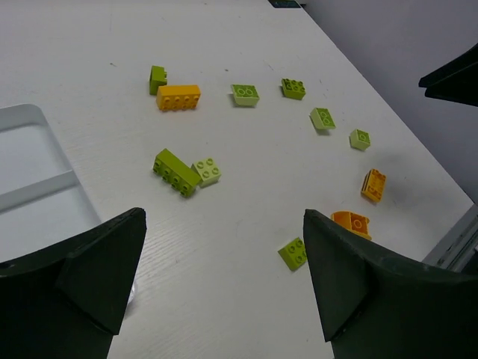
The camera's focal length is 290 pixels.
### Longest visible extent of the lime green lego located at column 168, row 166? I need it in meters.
0.065 m.

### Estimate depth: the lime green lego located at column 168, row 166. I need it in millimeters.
380 mm.

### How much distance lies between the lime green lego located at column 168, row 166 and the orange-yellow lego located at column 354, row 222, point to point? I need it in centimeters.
28.3 cm.

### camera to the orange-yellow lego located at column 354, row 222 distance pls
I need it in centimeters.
43.8 cm.

